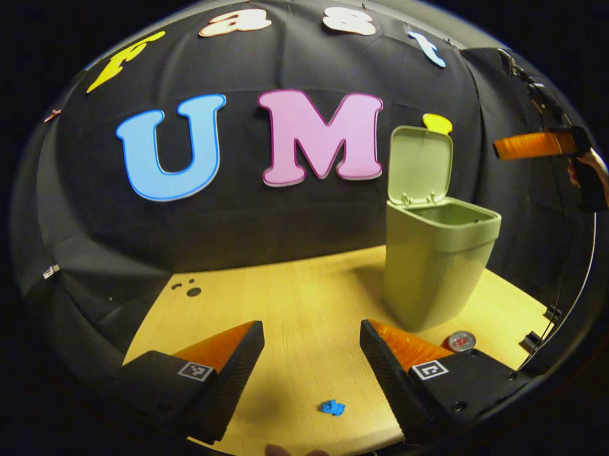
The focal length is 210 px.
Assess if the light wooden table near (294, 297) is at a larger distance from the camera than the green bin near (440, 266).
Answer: yes
